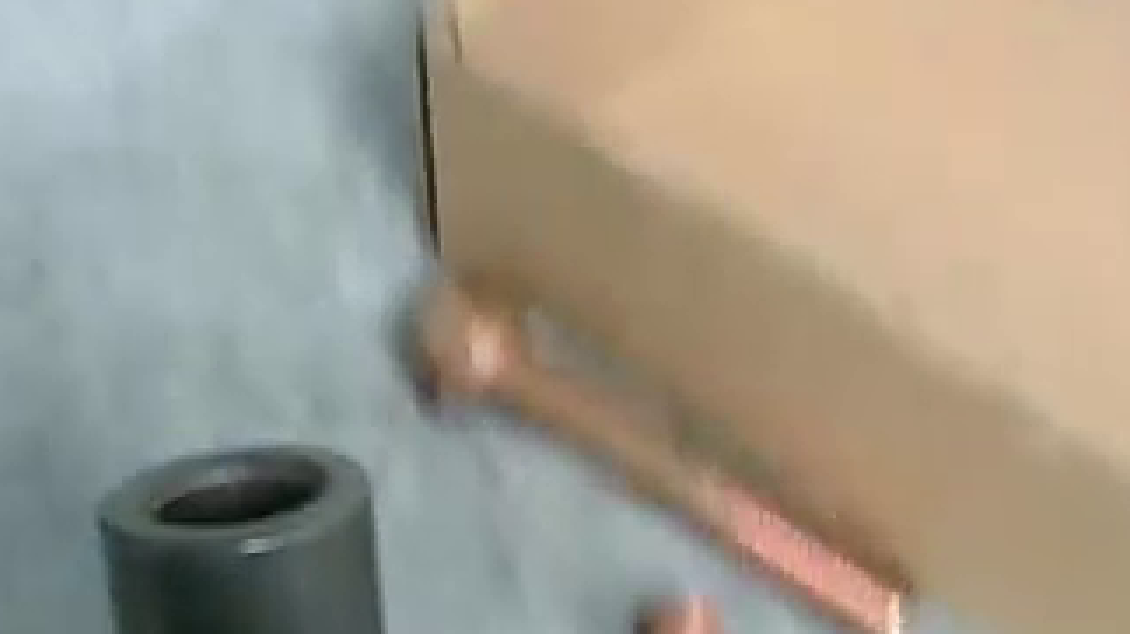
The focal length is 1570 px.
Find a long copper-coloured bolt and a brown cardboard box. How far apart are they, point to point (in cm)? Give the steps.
Long copper-coloured bolt: pixel (477, 352), depth ≈ 21.4 cm
Brown cardboard box: pixel (942, 89), depth ≈ 24.4 cm
Difference in the image plane ≈ 8.5 cm
Depth difference = 24.4 − 21.4 = 3.0 cm
Distance = √(difference in the image plane² + depth difference²) = √(8.5² + 3.0²) = 9.0 cm
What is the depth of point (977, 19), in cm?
25.0
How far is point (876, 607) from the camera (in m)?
0.201
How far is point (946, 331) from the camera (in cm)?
22.5
